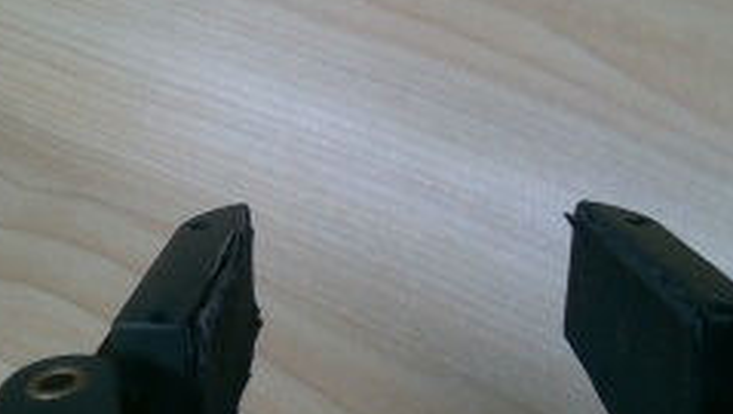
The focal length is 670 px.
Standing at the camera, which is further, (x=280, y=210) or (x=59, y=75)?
(x=59, y=75)

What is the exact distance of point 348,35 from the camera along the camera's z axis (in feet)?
0.611

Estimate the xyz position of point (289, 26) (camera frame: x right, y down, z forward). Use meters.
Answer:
(-0.022, -0.052, 0.191)

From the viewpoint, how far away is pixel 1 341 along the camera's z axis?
0.542ft

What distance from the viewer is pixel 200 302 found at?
0.074 metres

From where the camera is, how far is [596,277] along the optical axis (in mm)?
91

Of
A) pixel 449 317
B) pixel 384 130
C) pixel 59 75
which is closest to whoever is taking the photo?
pixel 449 317

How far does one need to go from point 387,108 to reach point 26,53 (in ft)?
0.381

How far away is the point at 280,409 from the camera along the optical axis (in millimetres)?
148

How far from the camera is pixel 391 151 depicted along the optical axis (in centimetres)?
16.9

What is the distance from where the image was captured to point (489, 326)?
0.148 metres

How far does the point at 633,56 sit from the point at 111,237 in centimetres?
14.1

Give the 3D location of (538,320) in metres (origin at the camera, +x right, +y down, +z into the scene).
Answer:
(0.038, 0.025, 0.147)

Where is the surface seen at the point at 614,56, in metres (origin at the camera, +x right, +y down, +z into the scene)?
(0.063, -0.038, 0.170)

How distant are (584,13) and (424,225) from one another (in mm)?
73

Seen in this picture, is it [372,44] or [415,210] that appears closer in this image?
[415,210]

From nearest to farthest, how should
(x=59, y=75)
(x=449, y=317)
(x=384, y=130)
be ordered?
(x=449, y=317) → (x=384, y=130) → (x=59, y=75)

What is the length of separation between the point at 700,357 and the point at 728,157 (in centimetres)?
10.3

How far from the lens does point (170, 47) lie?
7.67 inches

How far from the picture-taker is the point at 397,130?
0.172 m

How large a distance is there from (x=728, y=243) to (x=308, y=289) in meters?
0.095

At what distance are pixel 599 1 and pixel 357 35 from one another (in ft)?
0.215

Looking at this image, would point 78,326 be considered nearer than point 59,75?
Yes
